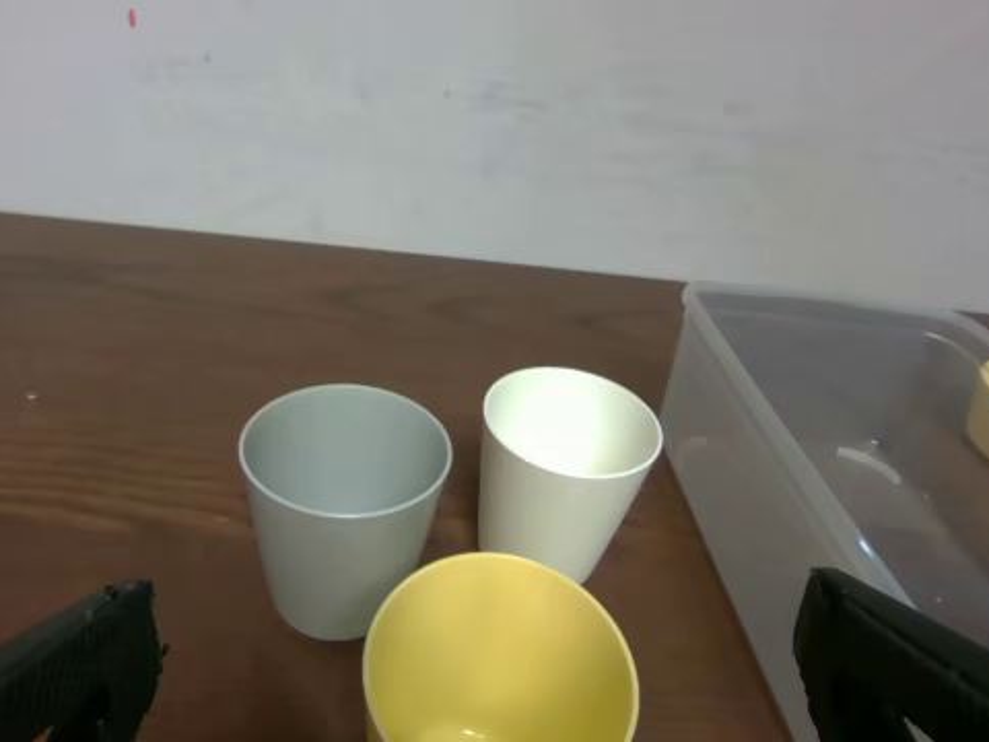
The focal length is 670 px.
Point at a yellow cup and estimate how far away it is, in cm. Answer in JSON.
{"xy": [497, 662], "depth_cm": 22.7}
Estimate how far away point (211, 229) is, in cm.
58.3
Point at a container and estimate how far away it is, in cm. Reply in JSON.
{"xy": [942, 522], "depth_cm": 38.1}
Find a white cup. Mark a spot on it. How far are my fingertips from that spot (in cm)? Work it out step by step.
Where the fingertips would meet: at (458, 609), depth ≈ 9.5 cm
White cup: at (571, 435), depth ≈ 32.2 cm
Ahead = object depth − fingertip depth = 32.2 − 9.5 = 22.7 cm
Right of the fingertips ≈ 5.2 cm
Down from the fingertips ≈ -0.3 cm
Straight-line distance = √(ahead² + right² + down²) = √(22.7² + 5.2² + (-0.3)²) = 23.3 cm
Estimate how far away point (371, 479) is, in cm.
29.7
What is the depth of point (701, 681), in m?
0.281
